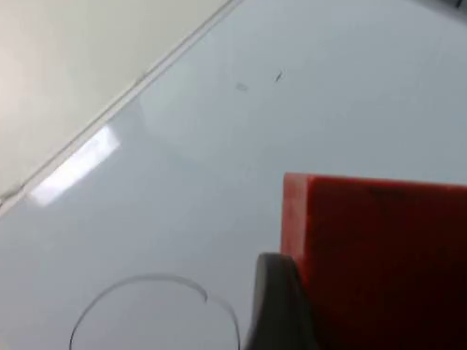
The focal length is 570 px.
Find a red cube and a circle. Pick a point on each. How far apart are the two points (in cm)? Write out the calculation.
Red cube: at (393, 248), depth ≈ 10.1 cm
Circle: at (148, 313), depth ≈ 47.1 cm
Gap across the image ≈ 14.3 cm
Depth gap = 47.1 − 10.1 = 37.0 cm
Total distance = √(gap across the image² + depth gap²) = √(14.3² + 37.0²) = 39.7 cm
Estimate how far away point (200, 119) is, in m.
0.57
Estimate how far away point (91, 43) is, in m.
0.65
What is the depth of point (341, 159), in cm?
53.9
